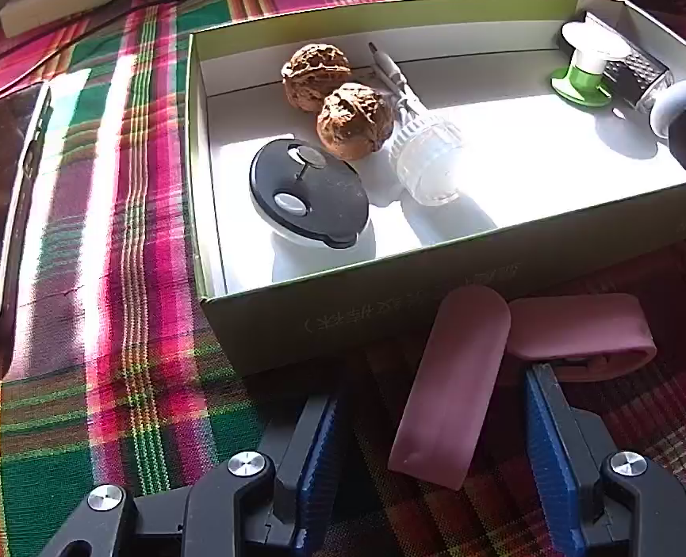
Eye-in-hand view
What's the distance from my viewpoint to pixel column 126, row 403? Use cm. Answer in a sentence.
Pixel column 126, row 403 lies at roughly 13.0 cm from the camera.
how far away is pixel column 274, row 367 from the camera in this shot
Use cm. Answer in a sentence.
In this image, the depth of pixel column 274, row 367 is roughly 13.1 cm.
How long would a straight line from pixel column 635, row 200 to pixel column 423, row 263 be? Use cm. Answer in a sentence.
Measured point to point, pixel column 635, row 200 and pixel column 423, row 263 are 6.5 cm apart.
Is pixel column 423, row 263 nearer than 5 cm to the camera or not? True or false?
false
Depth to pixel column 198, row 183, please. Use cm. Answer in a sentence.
The distance between the camera and pixel column 198, row 183 comes out to 13.7 cm.
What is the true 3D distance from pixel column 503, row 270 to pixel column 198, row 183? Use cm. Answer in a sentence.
As the crow flies, pixel column 503, row 270 to pixel column 198, row 183 is 9.0 cm.
